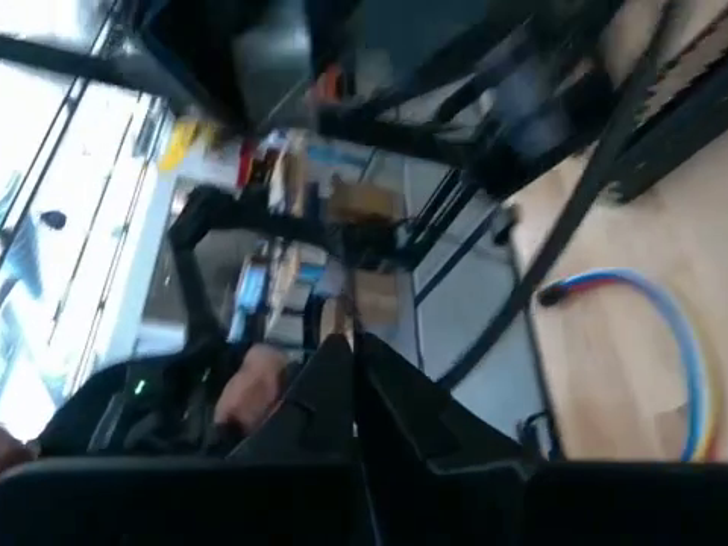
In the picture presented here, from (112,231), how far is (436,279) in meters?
2.850

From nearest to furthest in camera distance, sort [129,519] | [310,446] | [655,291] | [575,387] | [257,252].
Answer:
1. [129,519]
2. [310,446]
3. [655,291]
4. [575,387]
5. [257,252]

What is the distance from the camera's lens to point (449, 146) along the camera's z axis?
687 millimetres

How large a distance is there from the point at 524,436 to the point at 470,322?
70.63 inches

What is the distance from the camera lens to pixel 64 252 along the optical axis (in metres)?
3.710

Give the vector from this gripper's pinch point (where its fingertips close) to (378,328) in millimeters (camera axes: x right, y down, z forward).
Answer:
(82, 327, 2983)

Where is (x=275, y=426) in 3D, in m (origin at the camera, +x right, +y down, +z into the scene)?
(-0.012, 0.020, 0.063)

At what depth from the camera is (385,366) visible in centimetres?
8.5

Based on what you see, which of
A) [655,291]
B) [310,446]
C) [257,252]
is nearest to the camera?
[310,446]

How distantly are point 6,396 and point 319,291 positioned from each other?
2341mm

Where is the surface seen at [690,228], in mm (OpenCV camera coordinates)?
(254, -35, 408)

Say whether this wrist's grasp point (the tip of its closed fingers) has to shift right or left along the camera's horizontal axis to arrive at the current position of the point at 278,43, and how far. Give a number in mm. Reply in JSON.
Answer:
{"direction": "left", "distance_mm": 23}

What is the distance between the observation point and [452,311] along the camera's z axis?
2453 millimetres

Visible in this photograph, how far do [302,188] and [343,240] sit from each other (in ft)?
8.501

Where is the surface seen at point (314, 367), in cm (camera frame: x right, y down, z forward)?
(-0.8, 1.6, 8.2)

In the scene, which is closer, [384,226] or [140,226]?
[384,226]

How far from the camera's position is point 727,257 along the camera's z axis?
37.7 centimetres

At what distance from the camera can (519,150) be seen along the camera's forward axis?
159 mm

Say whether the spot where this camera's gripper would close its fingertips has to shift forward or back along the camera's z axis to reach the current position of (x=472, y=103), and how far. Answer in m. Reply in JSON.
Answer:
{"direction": "forward", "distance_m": 0.051}

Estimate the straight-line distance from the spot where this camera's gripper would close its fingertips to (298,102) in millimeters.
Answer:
79

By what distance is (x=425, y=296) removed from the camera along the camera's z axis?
9.188 feet

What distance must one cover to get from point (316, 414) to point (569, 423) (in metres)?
0.488

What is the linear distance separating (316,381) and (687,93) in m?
0.437

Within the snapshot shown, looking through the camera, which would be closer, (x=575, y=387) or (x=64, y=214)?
(x=575, y=387)

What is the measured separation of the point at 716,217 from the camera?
0.390 m

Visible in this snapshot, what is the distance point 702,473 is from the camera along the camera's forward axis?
1.48 inches

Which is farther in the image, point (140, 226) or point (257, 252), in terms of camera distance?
point (140, 226)
